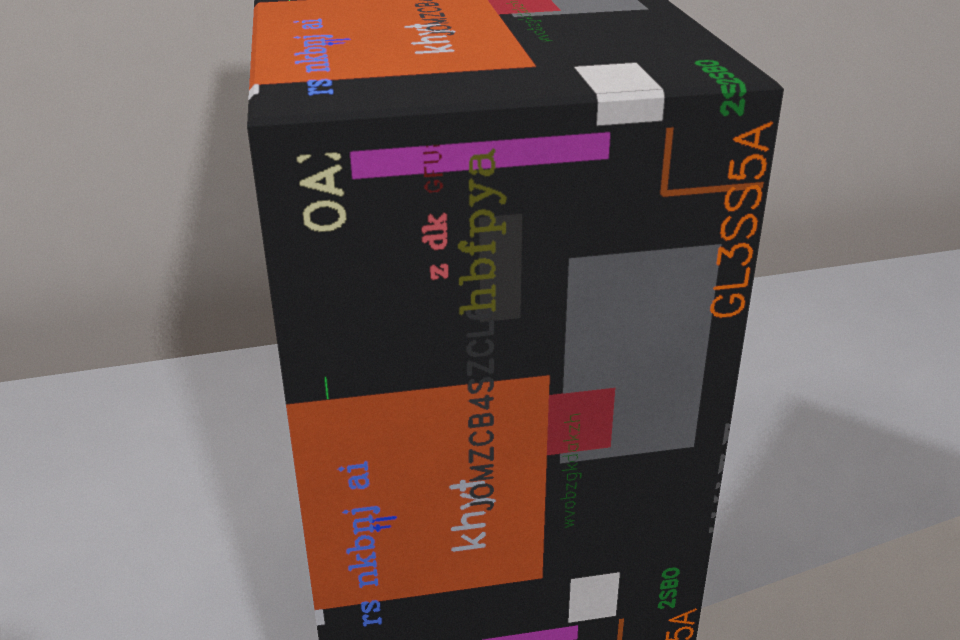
Is pixel (658, 500) less than 20 cm out from the lens? Yes or no? -> Yes
What's the distance to pixel (282, 474) from the camera position, in cm? -> Roughly 36.7 cm
Which one is farther, camera-wise: pixel (513, 333) or pixel (749, 52)? -> Pixel (749, 52)
What's the distance to pixel (411, 49) from the camera position, in cm? -> Roughly 14.1 cm
